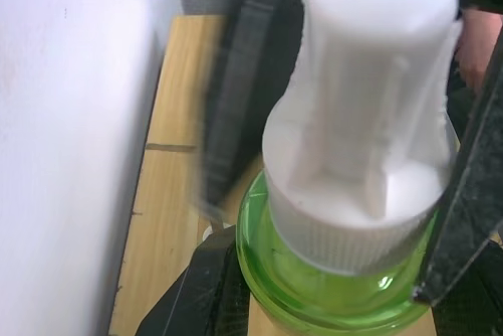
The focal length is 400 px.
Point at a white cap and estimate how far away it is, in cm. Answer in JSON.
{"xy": [357, 149], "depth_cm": 5.3}
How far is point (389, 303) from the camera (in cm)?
7.0
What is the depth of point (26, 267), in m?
0.200
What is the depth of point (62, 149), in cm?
24.1
